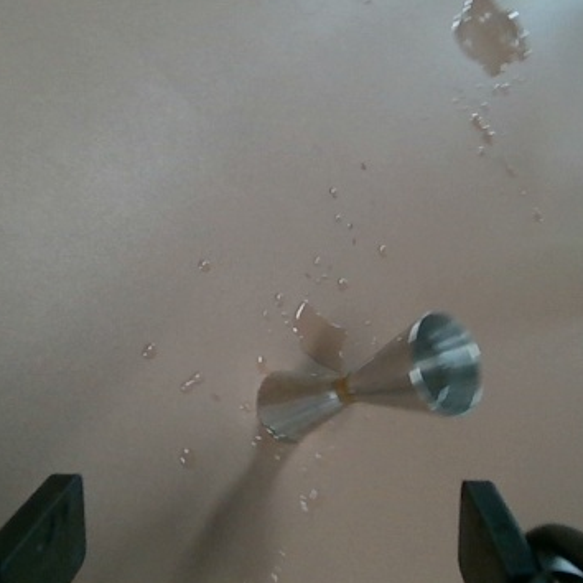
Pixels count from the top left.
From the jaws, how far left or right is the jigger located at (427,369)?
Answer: Right by 6.2 cm
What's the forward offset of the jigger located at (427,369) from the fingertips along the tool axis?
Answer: 12.8 cm
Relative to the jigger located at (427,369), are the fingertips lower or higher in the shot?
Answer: Lower
